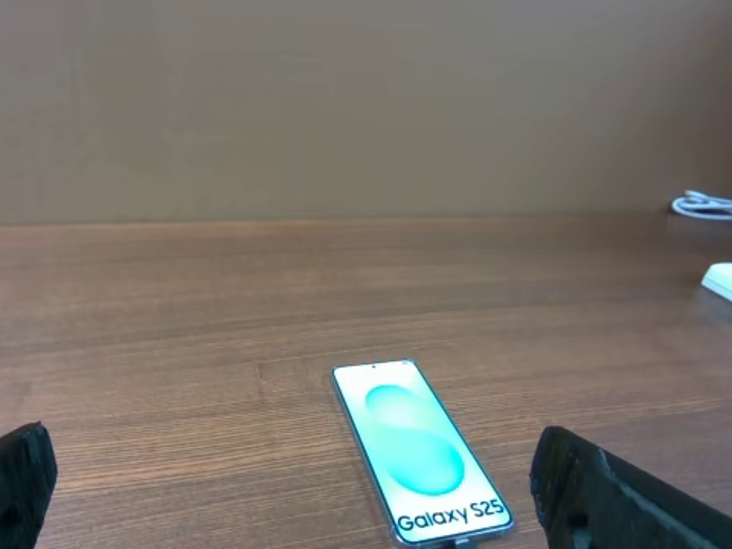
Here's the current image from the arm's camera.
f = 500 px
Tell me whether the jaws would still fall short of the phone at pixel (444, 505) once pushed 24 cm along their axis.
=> No
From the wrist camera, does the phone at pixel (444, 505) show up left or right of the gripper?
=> right
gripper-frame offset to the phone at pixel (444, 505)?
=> 8.2 cm right, 17.0 cm down, 12.5 cm forward
